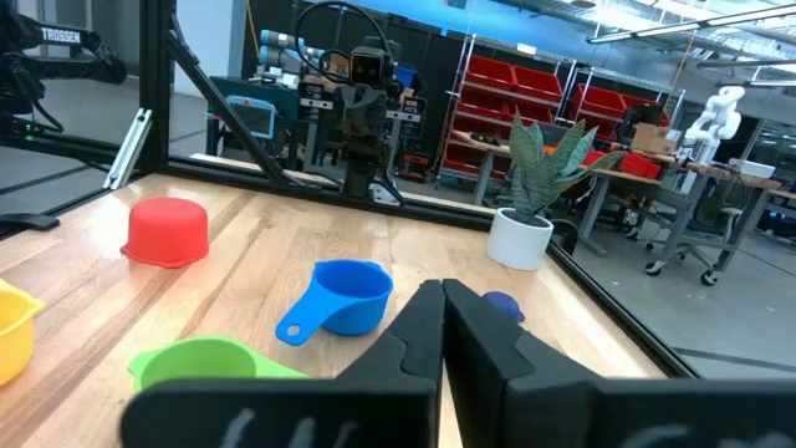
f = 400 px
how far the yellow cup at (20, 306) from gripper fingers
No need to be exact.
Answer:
32 cm
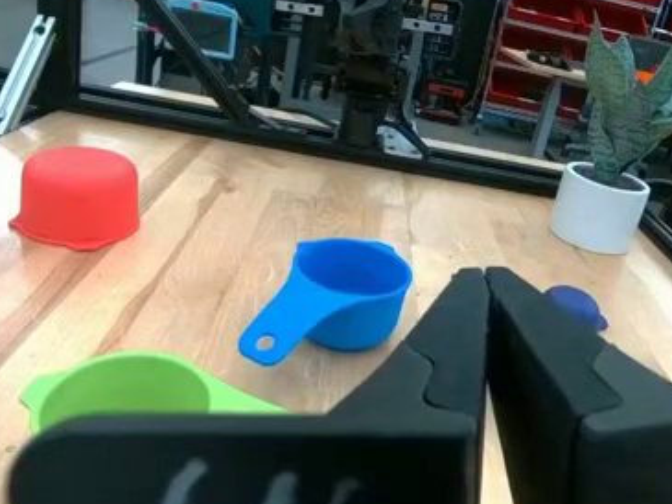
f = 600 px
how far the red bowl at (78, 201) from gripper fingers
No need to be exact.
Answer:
40 cm
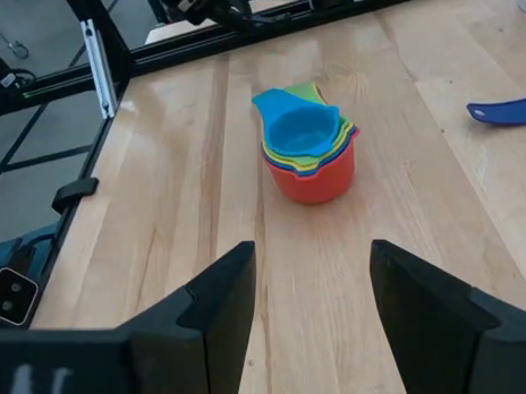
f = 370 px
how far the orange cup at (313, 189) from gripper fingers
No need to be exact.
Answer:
21 cm
